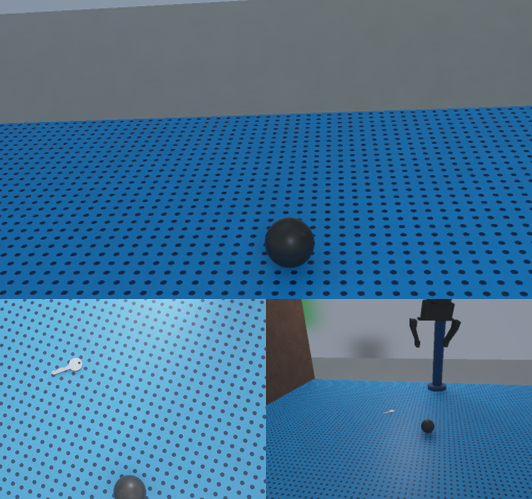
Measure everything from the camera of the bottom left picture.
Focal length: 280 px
The camera's distance to point (35,382) comes out to 421 mm.
The distance between the lens and the key at (71,366) is 423 mm.
The camera's distance to point (133,322) is greater than its distance to the ball at (129,491) by 98 mm.
Point (140,352) appears at a camera distance of 431 mm.
The distance separating the key at (71,366) and the ball at (129,491) is roughly 202 mm.
From point (140,352) to point (35,382) it is 164 mm.
